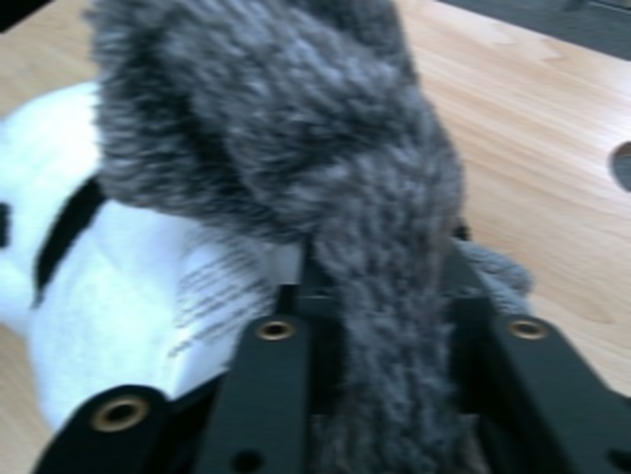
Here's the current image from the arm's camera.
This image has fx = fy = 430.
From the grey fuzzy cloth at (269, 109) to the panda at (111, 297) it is 8.7 centimeters.
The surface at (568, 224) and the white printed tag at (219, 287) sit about 21.4 centimeters from each other.
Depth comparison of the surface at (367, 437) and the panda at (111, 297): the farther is the panda at (111, 297).
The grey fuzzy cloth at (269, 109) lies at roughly 7.5 centimeters from the camera.
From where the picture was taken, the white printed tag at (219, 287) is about 10.9 centimeters away.
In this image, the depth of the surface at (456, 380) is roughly 7.4 centimeters.
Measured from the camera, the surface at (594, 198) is 24.3 centimeters away.
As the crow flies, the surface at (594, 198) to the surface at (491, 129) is 7.8 centimeters.
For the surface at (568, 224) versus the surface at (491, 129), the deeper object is the surface at (491, 129).
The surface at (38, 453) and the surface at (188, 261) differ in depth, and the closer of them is the surface at (188, 261).
